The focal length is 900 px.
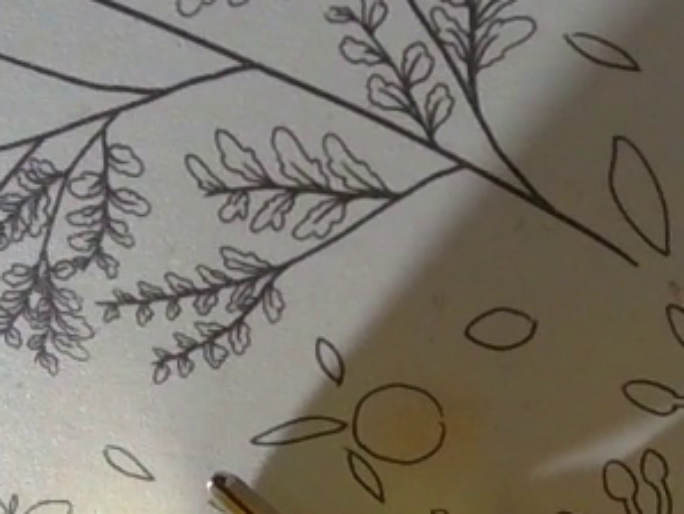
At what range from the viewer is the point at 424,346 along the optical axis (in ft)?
0.279

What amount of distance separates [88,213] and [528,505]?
51 millimetres

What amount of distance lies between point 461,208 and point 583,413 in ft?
0.078

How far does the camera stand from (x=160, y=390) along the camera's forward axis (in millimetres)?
88

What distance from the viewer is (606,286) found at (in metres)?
0.082

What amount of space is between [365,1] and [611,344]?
0.126ft

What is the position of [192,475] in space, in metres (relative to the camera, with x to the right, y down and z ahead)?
(-0.015, 0.022, 0.091)

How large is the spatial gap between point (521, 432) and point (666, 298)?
0.74 inches

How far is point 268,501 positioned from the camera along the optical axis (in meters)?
0.092

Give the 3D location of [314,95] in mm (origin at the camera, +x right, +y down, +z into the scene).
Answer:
(-2, -14, 78)

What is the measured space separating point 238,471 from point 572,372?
0.113 ft

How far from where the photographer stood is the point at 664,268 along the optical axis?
0.266ft

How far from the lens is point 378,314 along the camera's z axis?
84 mm

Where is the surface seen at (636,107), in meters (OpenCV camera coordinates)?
(0.025, -0.013, 0.077)

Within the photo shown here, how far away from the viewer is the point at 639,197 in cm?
7.9

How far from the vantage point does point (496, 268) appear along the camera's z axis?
82 millimetres

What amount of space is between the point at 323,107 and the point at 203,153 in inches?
0.45

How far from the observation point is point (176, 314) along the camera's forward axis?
3.37 inches
